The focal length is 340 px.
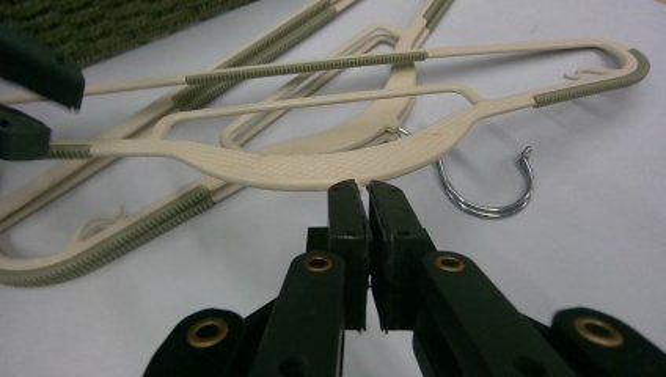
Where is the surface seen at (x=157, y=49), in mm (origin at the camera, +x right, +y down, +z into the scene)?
(-139, -112, 271)

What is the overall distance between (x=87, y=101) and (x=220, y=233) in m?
0.161

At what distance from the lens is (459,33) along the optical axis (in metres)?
0.251

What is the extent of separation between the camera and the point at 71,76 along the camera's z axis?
0.431 ft

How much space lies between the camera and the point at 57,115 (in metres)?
0.236

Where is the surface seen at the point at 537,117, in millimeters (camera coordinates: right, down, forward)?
(122, -43, 201)

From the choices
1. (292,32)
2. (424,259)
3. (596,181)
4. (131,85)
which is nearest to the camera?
(424,259)

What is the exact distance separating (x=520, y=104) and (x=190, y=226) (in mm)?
180

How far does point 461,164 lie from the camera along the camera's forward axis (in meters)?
0.187

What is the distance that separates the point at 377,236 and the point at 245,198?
114 millimetres

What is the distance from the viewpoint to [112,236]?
0.169 m

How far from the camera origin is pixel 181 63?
0.258 meters

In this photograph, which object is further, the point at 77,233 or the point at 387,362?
the point at 77,233

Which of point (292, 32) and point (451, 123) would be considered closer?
point (451, 123)

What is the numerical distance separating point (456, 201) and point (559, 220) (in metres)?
0.049

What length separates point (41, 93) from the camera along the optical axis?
0.136 metres

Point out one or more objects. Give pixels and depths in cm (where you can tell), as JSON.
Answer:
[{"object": "top hanger", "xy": [314, 168]}, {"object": "chrome hook", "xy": [492, 211], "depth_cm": 16.8}]

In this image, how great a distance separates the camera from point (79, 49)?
256mm
